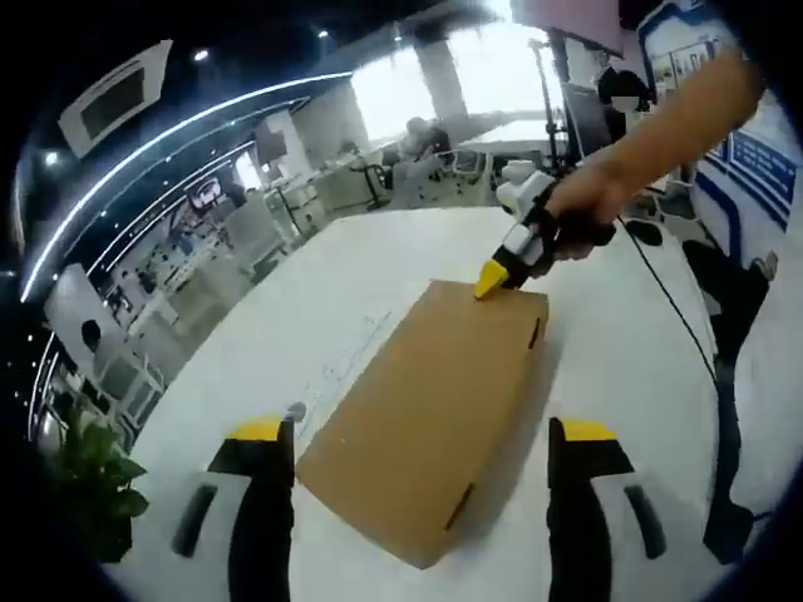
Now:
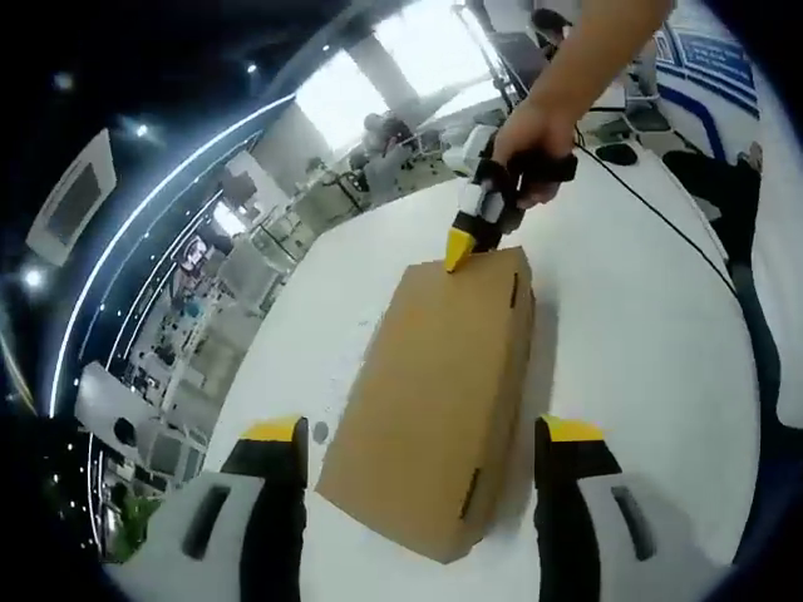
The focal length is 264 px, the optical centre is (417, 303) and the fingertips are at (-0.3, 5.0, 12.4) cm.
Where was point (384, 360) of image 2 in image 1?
[393, 365]
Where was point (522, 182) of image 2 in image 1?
[559, 234]
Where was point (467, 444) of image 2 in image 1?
[465, 463]
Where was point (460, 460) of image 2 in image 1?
[458, 475]
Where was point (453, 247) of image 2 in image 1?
[487, 277]
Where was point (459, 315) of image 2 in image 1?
[480, 343]
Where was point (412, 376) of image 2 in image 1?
[423, 389]
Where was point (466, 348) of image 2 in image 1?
[481, 374]
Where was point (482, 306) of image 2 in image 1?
[502, 340]
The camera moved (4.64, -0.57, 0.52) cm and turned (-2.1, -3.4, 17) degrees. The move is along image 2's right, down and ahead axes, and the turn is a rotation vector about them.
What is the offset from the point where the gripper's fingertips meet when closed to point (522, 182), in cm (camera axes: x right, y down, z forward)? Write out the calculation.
Same point in image 1: (559, 234)
Lens distortion: too large to triangulate
Estimated depth: about 25.9 cm
Right of the camera: about 11.9 cm
Down from the camera: about -13.7 cm
From the fingertips = (right, down, depth) - fingertips = (11.9, -13.7, 25.9) - (-0.3, 5.0, 12.4) = (12.2, -18.7, 13.5) cm
Between the fingers? no
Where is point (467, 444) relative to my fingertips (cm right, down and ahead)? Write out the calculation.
Same point in image 1: (465, 463)
Lens distortion: too large to triangulate
Estimated depth: about 16.7 cm
Right of the camera: about 3.6 cm
Down from the camera: about 10.1 cm
From the fingertips = (right, down, depth) - fingertips = (3.6, 10.1, 16.7) - (-0.3, 5.0, 12.4) = (3.9, 5.1, 4.3) cm
Between the fingers? no
